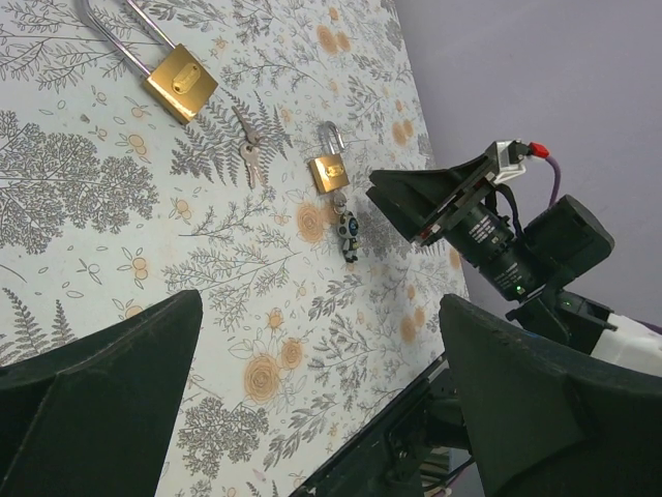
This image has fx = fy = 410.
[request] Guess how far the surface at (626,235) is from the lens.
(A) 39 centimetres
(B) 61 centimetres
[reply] (B) 61 centimetres
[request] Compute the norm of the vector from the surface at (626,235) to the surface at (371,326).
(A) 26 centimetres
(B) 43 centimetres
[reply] (B) 43 centimetres
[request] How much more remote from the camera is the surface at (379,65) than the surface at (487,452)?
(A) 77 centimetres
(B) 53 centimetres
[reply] (B) 53 centimetres
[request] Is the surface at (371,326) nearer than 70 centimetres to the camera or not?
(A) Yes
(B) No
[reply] (A) Yes
